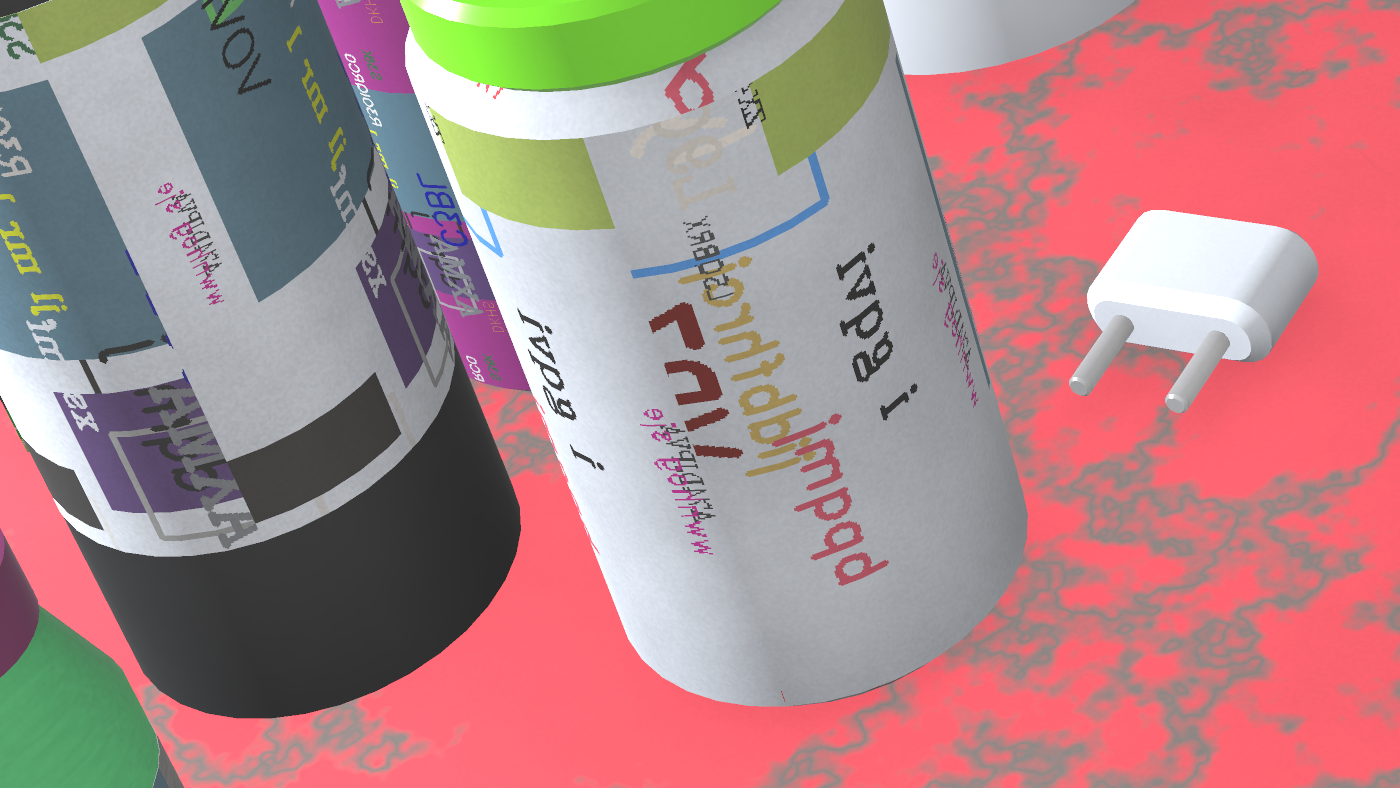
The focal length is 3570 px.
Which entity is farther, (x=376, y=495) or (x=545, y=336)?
(x=376, y=495)

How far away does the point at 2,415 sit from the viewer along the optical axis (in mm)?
724

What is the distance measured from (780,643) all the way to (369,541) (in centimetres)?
7.9

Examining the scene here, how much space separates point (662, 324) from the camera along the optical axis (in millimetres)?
538

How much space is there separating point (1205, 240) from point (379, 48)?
0.15 m

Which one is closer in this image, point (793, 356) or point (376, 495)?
point (793, 356)

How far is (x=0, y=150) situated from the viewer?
1.814ft

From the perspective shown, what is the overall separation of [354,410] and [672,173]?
102 mm

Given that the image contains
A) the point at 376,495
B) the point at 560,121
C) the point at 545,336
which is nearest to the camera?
the point at 560,121

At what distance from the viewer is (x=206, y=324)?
0.58m

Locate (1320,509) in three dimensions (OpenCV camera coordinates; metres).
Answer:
(0.104, 0.019, 0.600)

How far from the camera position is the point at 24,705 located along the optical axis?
50.6 cm

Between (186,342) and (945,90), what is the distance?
203 millimetres

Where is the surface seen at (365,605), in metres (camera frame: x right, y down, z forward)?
(-0.058, 0.037, 0.618)

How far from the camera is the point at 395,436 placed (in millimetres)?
609

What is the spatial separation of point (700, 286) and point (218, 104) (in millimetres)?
85

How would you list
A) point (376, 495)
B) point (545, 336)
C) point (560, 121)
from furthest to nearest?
1. point (376, 495)
2. point (545, 336)
3. point (560, 121)

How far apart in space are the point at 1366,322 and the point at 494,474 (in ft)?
0.52

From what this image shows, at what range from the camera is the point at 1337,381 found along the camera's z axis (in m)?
0.62

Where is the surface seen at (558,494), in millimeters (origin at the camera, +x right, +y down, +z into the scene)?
(-26, 18, 657)

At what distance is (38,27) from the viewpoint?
53.9 cm

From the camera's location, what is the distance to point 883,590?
1.890ft

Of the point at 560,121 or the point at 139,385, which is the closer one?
the point at 560,121
